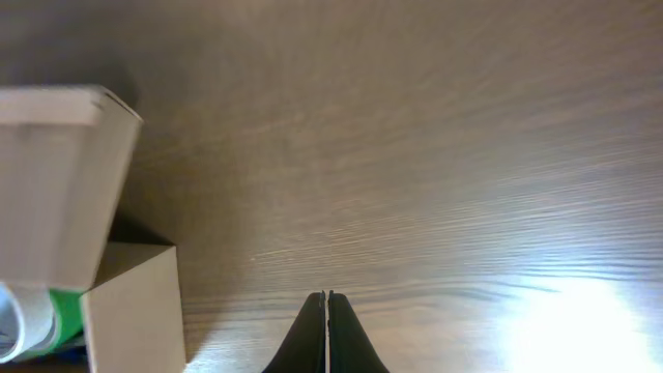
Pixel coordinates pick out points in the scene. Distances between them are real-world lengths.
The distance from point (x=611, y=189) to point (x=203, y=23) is 14 inches.
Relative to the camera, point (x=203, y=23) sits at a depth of 12 inches.
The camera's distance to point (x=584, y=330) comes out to 11 inches.
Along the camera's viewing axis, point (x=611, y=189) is 10 inches out.
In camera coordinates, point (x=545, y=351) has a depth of 11 inches.
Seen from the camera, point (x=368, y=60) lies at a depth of 11 inches.
